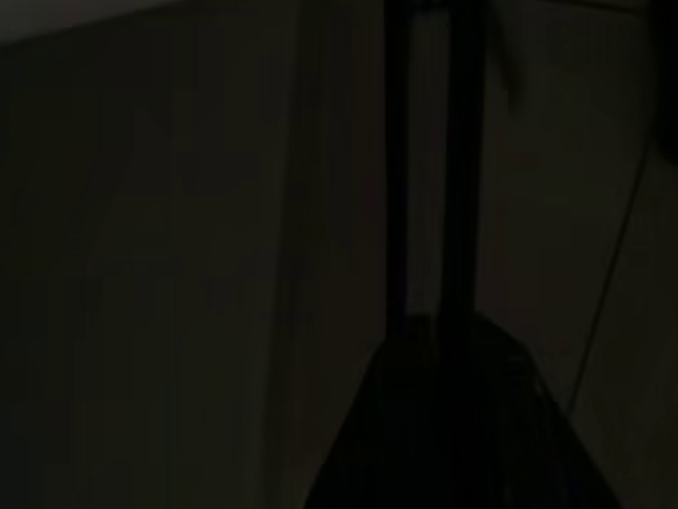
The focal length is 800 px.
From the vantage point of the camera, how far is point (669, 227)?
623mm

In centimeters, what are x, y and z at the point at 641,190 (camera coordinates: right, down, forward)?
(24.2, -5.1, 61.8)

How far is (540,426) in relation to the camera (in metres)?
0.083

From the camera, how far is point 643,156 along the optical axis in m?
0.609

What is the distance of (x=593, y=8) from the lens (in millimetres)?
580

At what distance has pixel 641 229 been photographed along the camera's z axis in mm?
628

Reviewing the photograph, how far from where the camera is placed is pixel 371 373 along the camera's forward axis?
0.094 metres

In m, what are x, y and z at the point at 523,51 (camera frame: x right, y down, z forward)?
(0.141, -0.155, 0.597)

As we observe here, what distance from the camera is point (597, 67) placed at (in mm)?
593

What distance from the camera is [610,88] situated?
597 mm

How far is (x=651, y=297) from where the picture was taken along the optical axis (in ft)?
2.119
